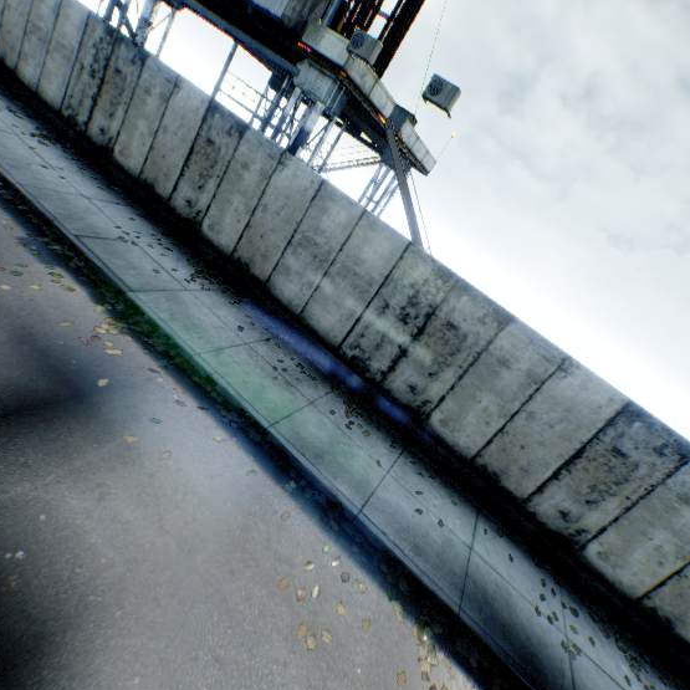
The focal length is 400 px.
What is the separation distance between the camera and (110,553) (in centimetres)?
395

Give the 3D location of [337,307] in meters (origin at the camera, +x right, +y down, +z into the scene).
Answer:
(-0.16, -0.85, 8.92)

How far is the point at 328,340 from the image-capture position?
29.9 ft

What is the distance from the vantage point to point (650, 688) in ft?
21.3

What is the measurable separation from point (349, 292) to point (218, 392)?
11.7ft

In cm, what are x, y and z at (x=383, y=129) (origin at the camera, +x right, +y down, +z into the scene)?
(175, -971, 1769)

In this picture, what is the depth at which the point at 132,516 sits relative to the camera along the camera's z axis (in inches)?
171

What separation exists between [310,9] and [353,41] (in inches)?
131

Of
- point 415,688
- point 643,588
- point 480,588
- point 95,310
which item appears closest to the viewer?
point 415,688

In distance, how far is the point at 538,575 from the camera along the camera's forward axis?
24.1 feet

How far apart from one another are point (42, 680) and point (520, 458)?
7.39 meters

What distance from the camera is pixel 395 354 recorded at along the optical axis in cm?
851

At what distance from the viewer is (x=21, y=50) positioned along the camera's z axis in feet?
39.3

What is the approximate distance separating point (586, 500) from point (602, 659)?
2.40 metres

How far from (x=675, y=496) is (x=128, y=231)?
40.0ft

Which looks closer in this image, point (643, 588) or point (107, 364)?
point (107, 364)

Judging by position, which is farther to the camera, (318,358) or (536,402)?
(318,358)

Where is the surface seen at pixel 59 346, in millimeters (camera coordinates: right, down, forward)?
(-4014, 10, 5669)

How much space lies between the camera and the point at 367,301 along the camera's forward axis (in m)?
8.61

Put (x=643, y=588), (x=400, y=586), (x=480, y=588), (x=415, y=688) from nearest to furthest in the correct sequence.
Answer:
(x=415, y=688) → (x=400, y=586) → (x=480, y=588) → (x=643, y=588)

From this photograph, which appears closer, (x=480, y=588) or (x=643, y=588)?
(x=480, y=588)

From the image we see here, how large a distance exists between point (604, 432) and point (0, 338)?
9.47 metres

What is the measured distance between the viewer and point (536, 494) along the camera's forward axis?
25.4 ft
